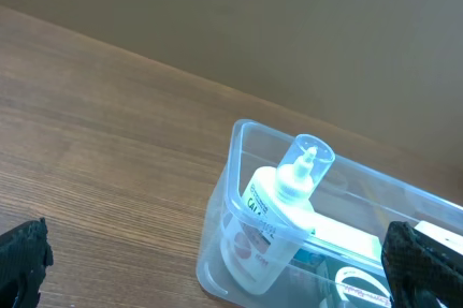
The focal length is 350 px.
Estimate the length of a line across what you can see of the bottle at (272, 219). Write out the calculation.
Real size: about 12.2 cm
Edge pixels: (237, 281), (319, 139)
Apparent size = sqrt((319 - 237)^2 + (281 - 139)^2) = 164 px
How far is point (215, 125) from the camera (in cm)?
50.4
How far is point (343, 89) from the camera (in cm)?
65.0
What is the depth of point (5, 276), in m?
0.077
